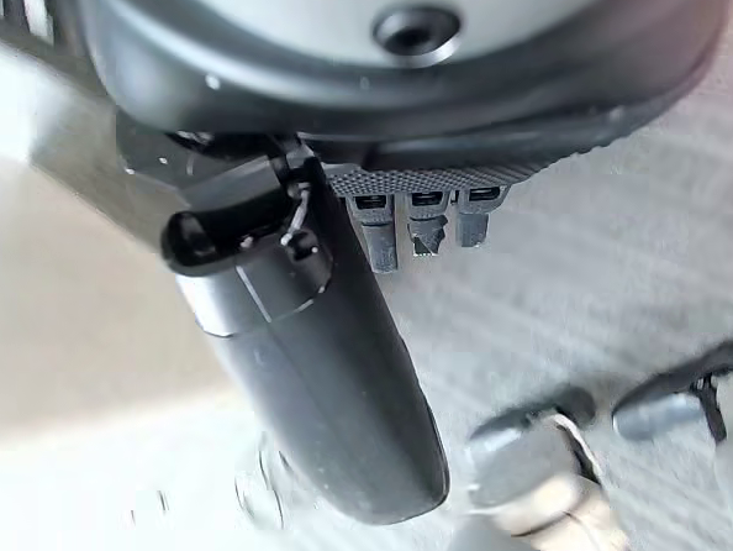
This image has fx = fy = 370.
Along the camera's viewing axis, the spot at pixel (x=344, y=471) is 90 millimetres out.
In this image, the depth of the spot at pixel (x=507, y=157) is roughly 67 millimetres.
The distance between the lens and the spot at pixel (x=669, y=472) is 518 millimetres.
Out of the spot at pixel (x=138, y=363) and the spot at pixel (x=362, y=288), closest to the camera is the spot at pixel (x=362, y=288).
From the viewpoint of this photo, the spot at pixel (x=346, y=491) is 93 millimetres away.
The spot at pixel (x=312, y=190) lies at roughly 66 millimetres from the camera.
